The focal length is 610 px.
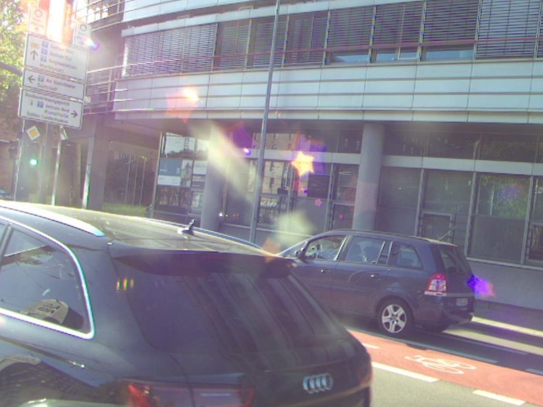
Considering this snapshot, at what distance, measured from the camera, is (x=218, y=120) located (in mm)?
20275

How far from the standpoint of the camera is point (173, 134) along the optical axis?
2558cm

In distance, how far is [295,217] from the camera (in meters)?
19.3

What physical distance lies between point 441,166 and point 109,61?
17.7 metres

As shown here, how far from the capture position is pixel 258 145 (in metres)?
20.7

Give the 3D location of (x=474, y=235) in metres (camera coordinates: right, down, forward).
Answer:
(5.35, 0.81, 15.57)

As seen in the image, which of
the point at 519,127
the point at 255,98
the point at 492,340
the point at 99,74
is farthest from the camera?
the point at 99,74

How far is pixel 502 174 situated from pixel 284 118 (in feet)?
21.6

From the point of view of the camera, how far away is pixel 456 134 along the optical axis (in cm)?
1598

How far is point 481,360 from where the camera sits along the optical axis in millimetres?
8519

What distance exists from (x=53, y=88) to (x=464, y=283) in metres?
19.0

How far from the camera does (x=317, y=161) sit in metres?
18.6

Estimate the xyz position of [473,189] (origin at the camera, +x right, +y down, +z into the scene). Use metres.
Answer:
(5.22, -0.37, 15.42)

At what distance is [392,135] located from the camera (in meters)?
17.2

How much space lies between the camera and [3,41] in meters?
44.8

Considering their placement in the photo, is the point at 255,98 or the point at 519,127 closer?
the point at 519,127

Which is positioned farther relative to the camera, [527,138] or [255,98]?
[255,98]

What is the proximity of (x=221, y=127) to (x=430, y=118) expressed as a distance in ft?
25.7

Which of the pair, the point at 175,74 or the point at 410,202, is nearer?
the point at 410,202

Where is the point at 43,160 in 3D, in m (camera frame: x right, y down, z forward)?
(-12.60, -2.28, 36.96)

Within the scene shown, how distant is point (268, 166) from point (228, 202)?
6.27ft

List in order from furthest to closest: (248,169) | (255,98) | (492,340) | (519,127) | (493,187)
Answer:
(248,169)
(255,98)
(493,187)
(519,127)
(492,340)

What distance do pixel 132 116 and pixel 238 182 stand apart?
194 inches
